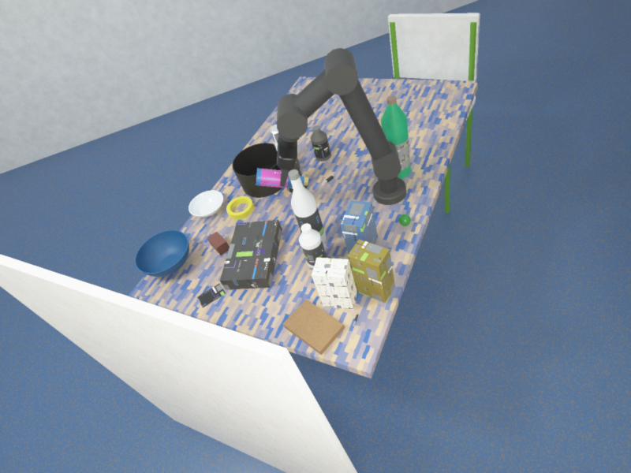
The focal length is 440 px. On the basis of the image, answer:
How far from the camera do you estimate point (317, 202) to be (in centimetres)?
162.9

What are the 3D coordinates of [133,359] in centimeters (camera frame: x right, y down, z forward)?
(-48.2, 32.8, 116.3)

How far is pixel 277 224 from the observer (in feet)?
5.00

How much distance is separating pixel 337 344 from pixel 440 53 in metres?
1.56

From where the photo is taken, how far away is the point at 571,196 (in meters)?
2.21

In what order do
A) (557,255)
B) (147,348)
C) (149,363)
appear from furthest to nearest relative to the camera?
(557,255) → (149,363) → (147,348)

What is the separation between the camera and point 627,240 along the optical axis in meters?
1.98

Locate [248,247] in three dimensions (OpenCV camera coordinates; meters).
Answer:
(-0.225, 0.036, 1.480)

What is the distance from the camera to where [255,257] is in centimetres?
144.2

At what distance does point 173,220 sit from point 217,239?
135.1 cm

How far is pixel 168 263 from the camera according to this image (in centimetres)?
158.3

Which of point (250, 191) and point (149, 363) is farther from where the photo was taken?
point (250, 191)

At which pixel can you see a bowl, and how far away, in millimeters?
[162,254], 1613 millimeters

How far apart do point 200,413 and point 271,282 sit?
0.47 m

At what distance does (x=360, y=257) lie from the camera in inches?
46.60

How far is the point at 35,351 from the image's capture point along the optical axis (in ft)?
7.58

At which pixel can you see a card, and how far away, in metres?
(210, 295), 1.445 metres

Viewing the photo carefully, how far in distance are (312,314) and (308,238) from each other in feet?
0.75

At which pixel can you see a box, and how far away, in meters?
[371, 270], 1.185 meters

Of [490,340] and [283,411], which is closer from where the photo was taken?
[283,411]

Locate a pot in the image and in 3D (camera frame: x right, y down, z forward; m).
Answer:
[250, 165], at (-0.269, -0.295, 1.812)
